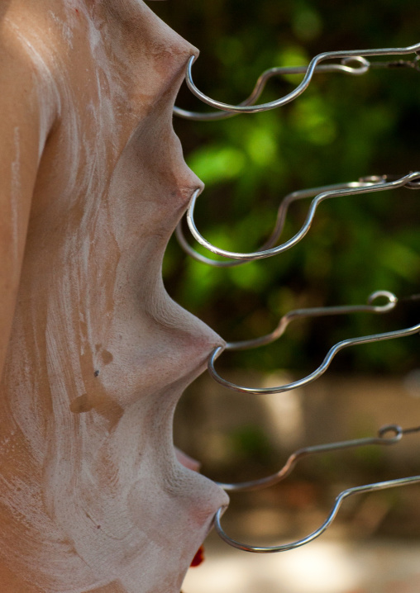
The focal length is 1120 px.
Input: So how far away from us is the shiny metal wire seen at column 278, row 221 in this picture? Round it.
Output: 0.51 meters.
